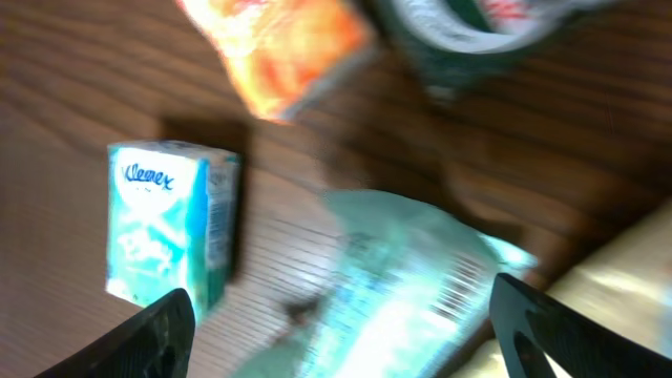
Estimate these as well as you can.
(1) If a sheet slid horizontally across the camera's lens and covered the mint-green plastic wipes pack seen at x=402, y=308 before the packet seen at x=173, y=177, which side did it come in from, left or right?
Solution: Right.
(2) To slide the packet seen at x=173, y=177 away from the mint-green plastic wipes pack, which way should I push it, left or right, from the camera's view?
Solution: Left.
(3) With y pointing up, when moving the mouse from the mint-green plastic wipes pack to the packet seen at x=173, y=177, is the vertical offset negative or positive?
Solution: Positive.
